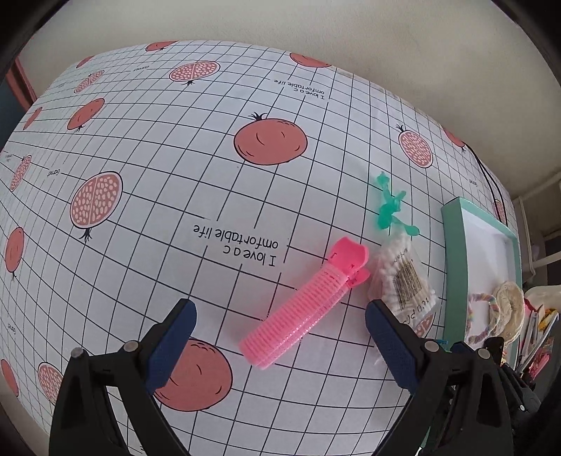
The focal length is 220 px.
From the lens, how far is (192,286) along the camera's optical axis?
145 millimetres

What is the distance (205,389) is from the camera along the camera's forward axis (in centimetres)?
12.4

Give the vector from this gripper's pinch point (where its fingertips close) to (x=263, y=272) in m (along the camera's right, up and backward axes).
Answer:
(-0.012, 0.012, -0.026)

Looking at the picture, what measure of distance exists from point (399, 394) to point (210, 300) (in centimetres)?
19.2

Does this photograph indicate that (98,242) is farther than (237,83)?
No

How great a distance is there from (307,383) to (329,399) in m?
0.03

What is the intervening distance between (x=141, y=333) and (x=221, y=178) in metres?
0.14

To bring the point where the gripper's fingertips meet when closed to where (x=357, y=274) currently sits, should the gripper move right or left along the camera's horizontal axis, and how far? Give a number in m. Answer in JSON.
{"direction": "right", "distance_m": 0.056}

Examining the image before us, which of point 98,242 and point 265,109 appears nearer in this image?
point 98,242

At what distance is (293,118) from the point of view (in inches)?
8.02

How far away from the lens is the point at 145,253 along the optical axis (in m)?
0.14

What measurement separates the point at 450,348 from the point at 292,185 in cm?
22.7

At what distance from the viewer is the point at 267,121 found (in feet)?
0.65

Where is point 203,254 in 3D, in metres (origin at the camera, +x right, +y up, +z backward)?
(-0.056, -0.010, -0.153)

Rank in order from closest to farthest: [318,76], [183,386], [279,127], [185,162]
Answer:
[183,386]
[185,162]
[279,127]
[318,76]

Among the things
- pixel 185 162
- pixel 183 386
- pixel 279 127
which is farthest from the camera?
pixel 279 127

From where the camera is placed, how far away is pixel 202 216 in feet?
0.53

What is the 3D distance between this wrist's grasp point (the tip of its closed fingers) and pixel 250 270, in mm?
35

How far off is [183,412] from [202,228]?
0.15m

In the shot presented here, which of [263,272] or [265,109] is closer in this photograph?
[263,272]

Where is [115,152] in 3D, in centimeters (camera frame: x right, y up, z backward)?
(-17.2, 9.4, -16.3)

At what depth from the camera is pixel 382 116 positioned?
23.5cm

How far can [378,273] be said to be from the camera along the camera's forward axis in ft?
0.45

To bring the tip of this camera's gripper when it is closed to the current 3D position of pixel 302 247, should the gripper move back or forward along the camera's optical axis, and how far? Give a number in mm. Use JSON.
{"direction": "forward", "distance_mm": 36}

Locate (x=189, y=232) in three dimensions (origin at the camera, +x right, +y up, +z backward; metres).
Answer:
(-0.069, 0.006, -0.155)

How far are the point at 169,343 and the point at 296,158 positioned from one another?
6.93 inches

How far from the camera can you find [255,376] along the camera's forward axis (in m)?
0.13
